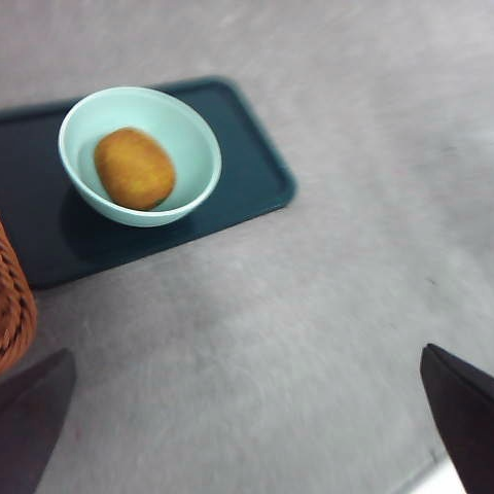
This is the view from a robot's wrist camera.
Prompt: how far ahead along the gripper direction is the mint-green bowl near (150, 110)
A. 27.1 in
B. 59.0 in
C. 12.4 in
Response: C.

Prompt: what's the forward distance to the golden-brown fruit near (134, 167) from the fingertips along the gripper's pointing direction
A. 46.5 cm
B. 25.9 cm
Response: B.

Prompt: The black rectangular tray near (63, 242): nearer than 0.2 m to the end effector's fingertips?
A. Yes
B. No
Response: B.

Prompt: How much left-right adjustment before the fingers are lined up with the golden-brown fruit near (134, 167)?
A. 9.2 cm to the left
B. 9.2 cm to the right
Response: A.

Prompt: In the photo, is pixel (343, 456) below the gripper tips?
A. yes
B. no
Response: A.

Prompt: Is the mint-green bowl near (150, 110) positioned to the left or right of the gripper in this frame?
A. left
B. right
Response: A.

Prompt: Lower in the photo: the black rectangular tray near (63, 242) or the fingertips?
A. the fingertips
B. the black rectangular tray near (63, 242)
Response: A.

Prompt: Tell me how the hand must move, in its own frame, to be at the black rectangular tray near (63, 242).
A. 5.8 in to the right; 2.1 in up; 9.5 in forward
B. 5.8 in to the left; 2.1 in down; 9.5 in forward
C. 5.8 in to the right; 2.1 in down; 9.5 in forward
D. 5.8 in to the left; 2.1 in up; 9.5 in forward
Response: B.

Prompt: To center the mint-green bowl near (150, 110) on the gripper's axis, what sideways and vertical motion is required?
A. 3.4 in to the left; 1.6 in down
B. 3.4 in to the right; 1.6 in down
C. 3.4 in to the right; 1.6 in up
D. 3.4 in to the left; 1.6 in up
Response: D.

